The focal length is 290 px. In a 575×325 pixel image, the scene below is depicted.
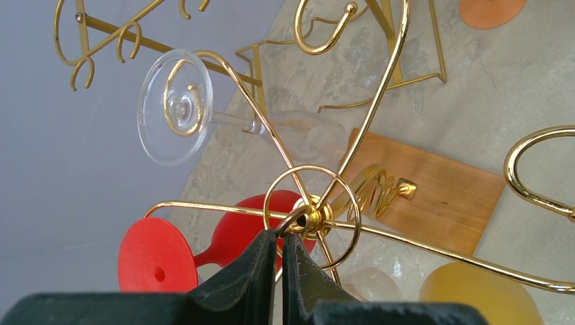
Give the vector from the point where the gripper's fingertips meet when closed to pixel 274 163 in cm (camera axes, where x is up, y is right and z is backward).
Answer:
(2.7, -2.6, -40.4)

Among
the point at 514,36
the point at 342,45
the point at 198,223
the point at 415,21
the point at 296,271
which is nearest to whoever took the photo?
the point at 296,271

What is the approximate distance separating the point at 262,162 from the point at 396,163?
0.255 meters

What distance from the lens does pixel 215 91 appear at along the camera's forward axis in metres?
0.584

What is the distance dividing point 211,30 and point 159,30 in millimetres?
89

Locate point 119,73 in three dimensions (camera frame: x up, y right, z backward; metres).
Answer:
(0.139, -0.263, -0.438)

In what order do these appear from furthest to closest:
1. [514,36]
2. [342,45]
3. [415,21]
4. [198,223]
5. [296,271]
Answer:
1. [198,223]
2. [342,45]
3. [415,21]
4. [514,36]
5. [296,271]

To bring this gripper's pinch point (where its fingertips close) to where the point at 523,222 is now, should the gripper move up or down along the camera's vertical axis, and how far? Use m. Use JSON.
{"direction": "down", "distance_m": 0.048}

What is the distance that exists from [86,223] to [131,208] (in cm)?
8.4

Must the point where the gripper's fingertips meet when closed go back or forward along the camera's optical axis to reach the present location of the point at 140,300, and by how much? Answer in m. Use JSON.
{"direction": "back", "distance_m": 0.115}

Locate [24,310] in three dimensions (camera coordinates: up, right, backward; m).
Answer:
(-0.016, -0.029, -0.031)

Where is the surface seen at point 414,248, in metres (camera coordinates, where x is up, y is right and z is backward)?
(-0.122, 0.180, -0.425)

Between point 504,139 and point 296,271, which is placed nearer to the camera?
point 296,271

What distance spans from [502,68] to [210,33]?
44.5cm

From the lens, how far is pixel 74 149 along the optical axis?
461 millimetres

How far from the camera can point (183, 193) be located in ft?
2.236

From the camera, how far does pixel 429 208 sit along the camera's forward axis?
398 millimetres

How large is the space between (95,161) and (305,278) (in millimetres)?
549

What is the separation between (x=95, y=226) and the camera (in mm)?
584

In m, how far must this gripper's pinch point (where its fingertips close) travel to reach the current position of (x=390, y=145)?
0.323

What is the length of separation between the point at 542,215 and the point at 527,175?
0.051 metres

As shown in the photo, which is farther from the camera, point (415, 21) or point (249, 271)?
point (415, 21)

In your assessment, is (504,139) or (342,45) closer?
(504,139)

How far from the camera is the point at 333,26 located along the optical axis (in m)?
0.497

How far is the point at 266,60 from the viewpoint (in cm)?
56.8

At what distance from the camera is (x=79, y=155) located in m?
0.474

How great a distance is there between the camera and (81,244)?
580 millimetres
